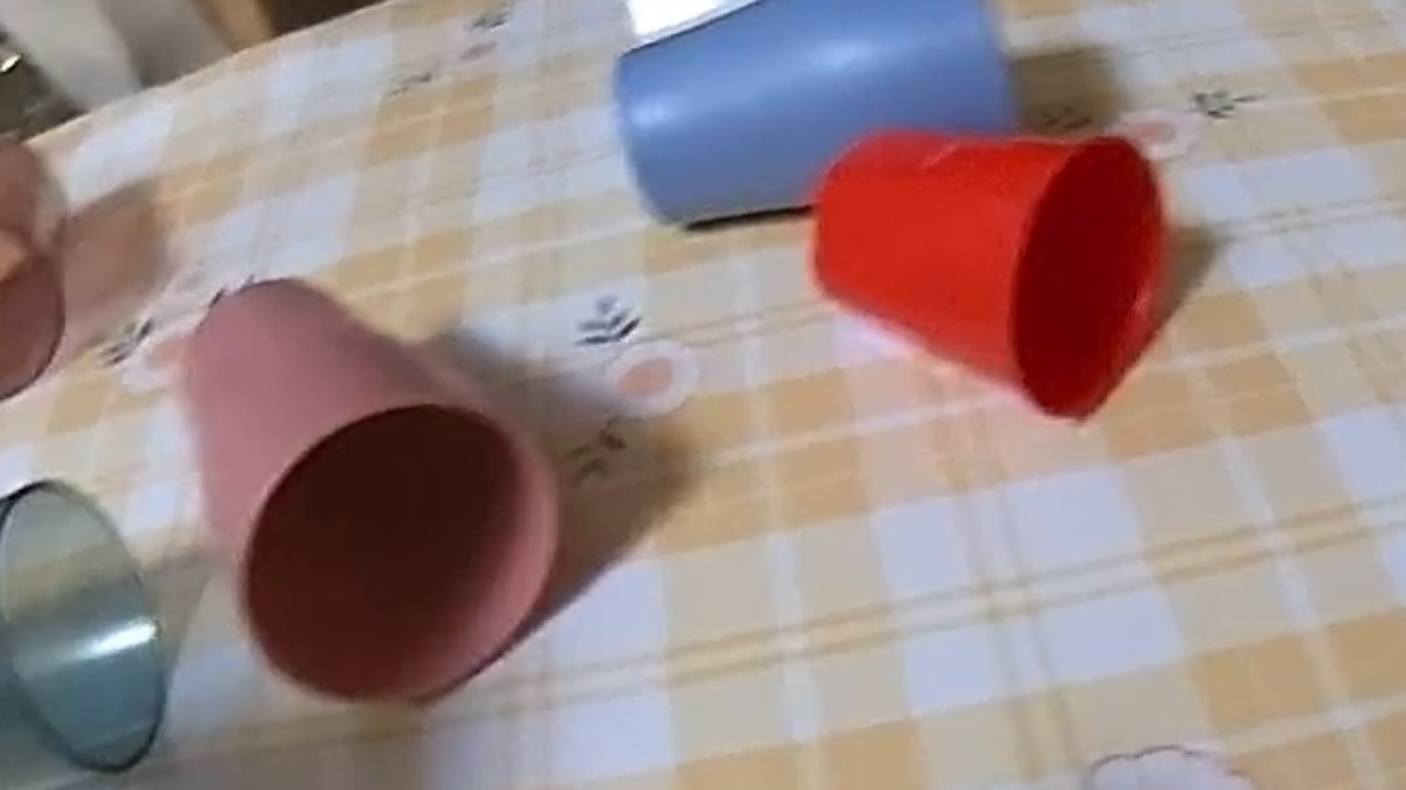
Mirror the photo across its vertical centre line. From the pink cup seen at (375, 503), which way is the red cup seen at (1018, 257) now, left or right? Left
Is it wrong to say the pink cup seen at (375, 503) isn't to the right of the red cup seen at (1018, 257)? No
